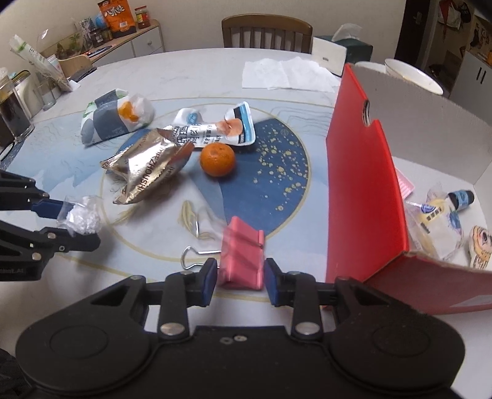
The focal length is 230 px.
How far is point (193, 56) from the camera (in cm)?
47.4
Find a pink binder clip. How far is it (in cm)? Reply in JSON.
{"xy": [241, 252], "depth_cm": 15.2}
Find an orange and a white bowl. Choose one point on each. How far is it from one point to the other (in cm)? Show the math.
Orange: pixel (217, 158), depth: about 21.5 cm
White bowl: pixel (397, 68), depth: about 27.2 cm
Gap in the image plane: about 35.5 cm
Depth gap = 27.2 - 21.5 = 5.7 cm
Distance = sqrt(gap in the image plane^2 + depth gap^2) = sqrt(35.5^2 + 5.7^2) = 36.0 cm
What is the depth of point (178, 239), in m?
0.198
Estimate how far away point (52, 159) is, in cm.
28.3
